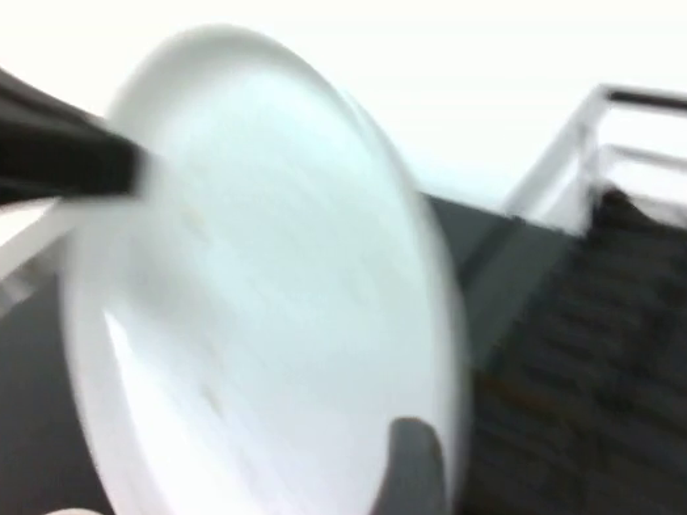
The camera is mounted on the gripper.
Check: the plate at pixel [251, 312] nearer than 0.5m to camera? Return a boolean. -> true
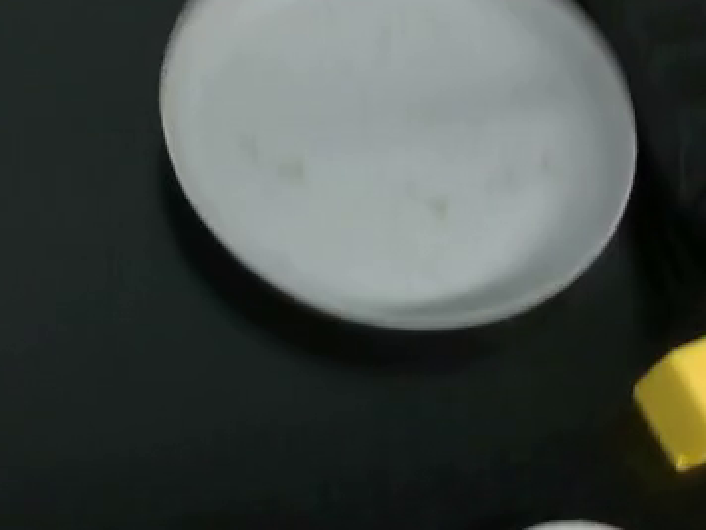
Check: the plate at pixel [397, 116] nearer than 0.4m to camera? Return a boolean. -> false
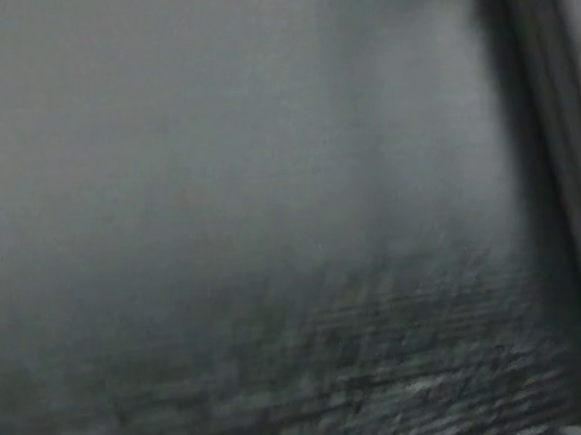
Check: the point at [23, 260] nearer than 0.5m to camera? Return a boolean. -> true
